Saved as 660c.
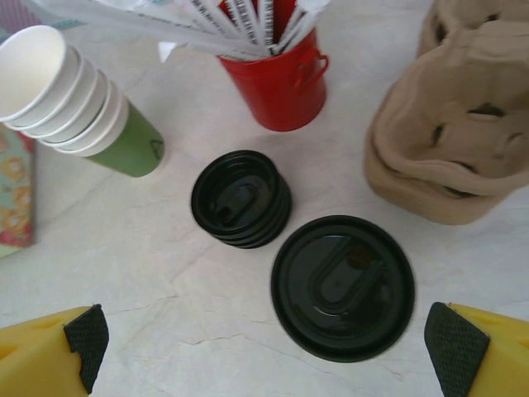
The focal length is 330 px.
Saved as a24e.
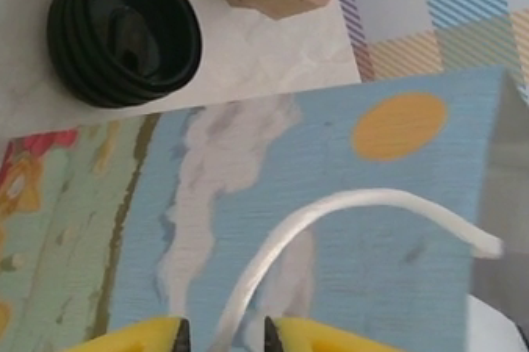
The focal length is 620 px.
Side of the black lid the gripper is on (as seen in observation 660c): left
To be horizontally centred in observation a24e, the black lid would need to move right.
